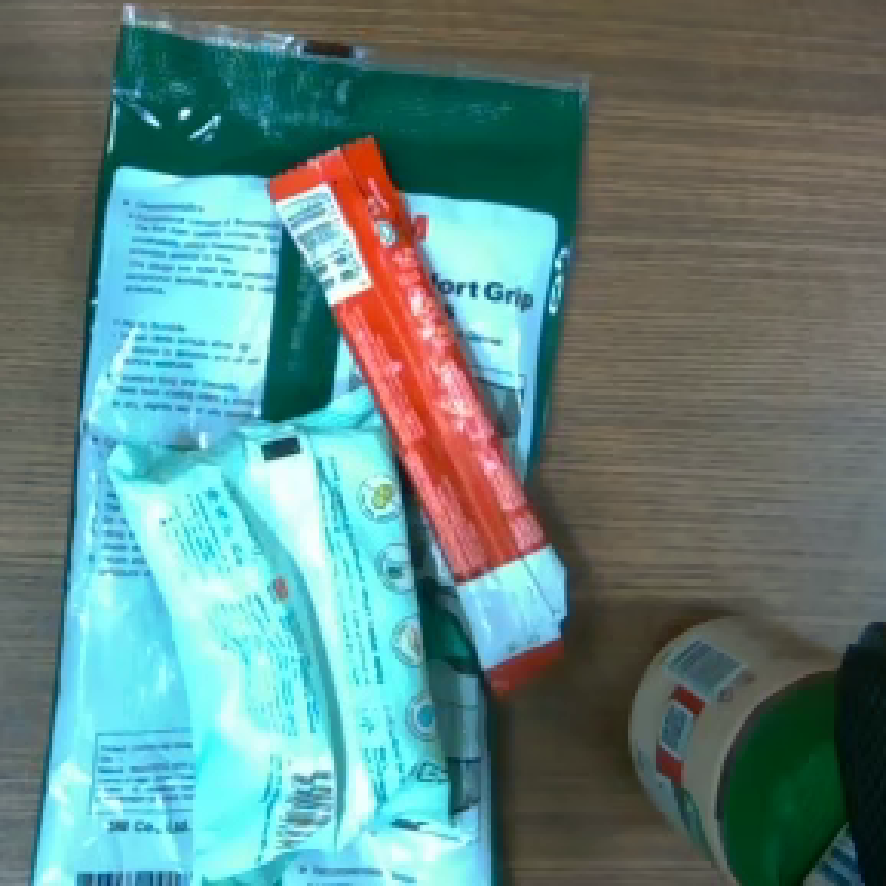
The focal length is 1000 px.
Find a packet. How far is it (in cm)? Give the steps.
Location: (262, 513)
Edge pixels: (180, 658), (414, 608)
Apparent span = sqrt((414 - 180)**2 + (658 - 608)**2) = 239 px
Actual span ~ 6.1 cm
Distance from the camera = focal length * actual span / apparent span = 1000 * 6.1 / 239 = 25.5 cm
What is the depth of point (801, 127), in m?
0.312
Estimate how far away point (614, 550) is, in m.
0.302
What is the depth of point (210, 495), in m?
0.251
